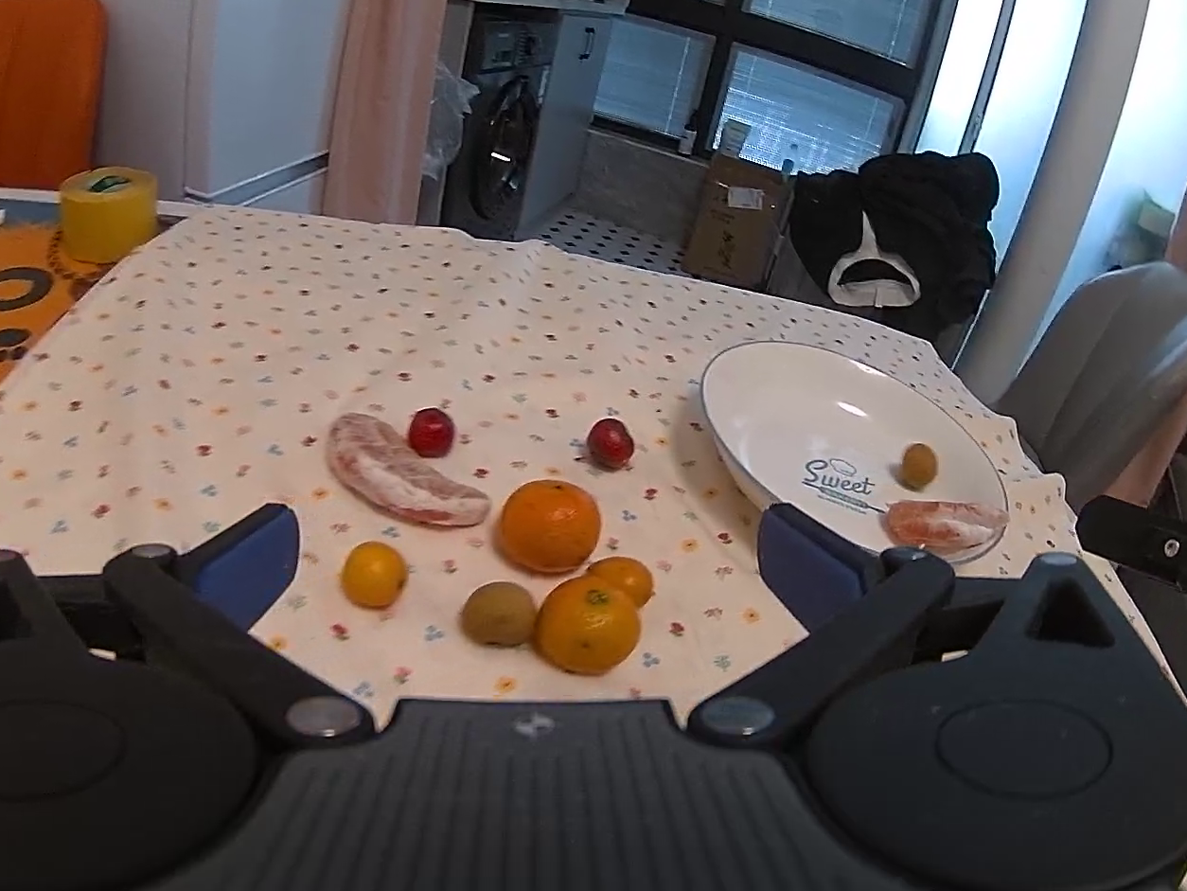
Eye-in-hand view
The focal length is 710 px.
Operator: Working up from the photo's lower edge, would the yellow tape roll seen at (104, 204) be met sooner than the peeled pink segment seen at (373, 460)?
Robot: No
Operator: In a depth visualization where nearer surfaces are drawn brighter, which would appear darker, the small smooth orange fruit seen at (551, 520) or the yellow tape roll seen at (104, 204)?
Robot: The yellow tape roll
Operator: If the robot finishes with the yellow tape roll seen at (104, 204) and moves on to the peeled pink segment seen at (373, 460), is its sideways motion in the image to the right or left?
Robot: Right
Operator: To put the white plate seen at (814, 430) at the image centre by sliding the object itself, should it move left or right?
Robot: Left
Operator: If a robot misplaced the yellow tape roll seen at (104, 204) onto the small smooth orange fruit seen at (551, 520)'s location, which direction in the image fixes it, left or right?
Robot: Left
